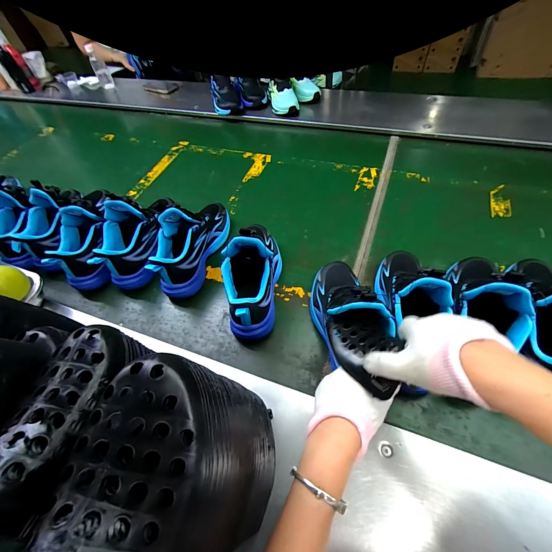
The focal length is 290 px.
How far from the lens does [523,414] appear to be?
0.676ft

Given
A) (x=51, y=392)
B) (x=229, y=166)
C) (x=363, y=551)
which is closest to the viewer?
(x=51, y=392)

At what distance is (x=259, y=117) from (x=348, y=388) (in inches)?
38.36

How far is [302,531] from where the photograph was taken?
0.25 meters

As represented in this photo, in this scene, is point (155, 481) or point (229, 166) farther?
point (229, 166)

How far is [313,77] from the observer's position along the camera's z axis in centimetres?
155.1

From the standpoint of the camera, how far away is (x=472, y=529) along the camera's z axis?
333mm

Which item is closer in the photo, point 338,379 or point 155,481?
point 155,481

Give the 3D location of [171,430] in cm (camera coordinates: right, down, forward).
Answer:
(-6.8, 10.0, 18.5)

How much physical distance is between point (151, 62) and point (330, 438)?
194.2 cm

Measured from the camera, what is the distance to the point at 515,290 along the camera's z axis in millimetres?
360

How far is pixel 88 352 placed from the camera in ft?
0.77

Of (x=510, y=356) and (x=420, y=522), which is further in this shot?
(x=420, y=522)

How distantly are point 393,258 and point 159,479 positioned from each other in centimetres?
47.4

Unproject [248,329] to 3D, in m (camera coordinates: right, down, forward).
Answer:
(-0.045, 0.088, 0.470)

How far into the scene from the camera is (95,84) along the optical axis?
138.2 cm

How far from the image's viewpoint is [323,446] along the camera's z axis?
0.960 feet

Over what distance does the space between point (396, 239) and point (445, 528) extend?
47.1 cm

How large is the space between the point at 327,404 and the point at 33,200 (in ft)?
2.36

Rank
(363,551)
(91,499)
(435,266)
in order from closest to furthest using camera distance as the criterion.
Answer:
(91,499)
(363,551)
(435,266)

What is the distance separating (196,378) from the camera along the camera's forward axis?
212 millimetres

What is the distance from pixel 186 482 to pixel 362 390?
20.9 cm

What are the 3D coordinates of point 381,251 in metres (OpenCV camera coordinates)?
(0.221, -0.051, 0.604)
